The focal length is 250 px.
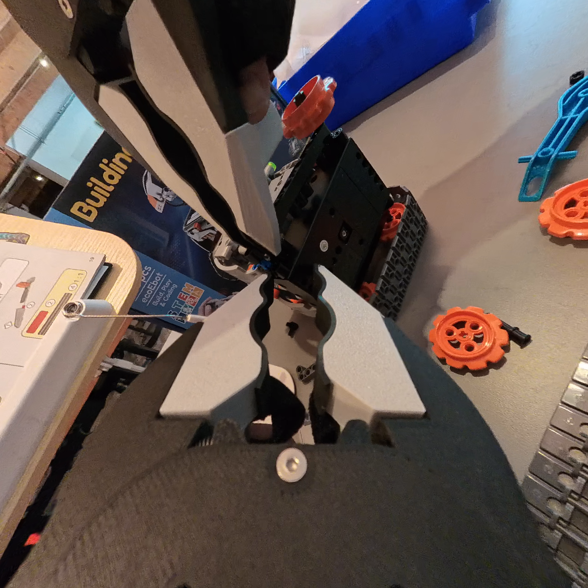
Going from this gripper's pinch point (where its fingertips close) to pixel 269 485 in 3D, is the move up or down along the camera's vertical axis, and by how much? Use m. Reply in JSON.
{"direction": "down", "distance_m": 0.052}

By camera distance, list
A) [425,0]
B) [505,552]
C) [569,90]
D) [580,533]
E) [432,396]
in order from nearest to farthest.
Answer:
[505,552] → [432,396] → [580,533] → [569,90] → [425,0]

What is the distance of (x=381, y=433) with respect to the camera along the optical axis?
6.1 cm

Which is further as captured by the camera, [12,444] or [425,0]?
[425,0]

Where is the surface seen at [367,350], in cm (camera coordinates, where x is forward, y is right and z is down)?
(8.0, 2.4, 1.8)

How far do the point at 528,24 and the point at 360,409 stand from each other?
396 mm

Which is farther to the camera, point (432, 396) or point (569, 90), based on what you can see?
point (569, 90)

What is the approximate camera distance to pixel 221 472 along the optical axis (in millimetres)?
48

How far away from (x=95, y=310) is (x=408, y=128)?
1.185 ft

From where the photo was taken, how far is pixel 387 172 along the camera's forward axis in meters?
0.28

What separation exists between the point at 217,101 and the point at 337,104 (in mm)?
379

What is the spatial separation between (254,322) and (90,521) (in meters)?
0.06

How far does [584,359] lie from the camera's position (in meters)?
0.12

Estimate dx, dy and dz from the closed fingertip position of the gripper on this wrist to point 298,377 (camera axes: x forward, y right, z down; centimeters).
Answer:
(8.8, 0.4, 9.6)

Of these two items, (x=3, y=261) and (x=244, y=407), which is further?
(x=3, y=261)

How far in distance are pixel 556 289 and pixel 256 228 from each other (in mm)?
172

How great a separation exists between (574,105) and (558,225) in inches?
4.16

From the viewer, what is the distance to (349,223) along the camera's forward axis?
0.17m

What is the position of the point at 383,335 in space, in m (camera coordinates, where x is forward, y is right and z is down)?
(0.086, 0.031, 0.014)

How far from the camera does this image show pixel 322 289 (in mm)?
112

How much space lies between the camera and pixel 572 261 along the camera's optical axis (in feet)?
0.46

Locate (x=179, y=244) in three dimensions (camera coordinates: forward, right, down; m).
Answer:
(0.285, -0.132, -0.057)

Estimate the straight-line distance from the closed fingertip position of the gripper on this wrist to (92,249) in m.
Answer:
0.18

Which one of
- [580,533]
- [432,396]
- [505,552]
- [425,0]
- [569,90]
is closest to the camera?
[505,552]

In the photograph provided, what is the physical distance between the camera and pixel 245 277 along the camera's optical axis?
184 mm

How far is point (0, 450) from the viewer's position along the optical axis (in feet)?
0.41

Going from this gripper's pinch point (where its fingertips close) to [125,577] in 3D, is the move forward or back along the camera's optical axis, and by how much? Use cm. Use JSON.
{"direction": "back", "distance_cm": 11.5}
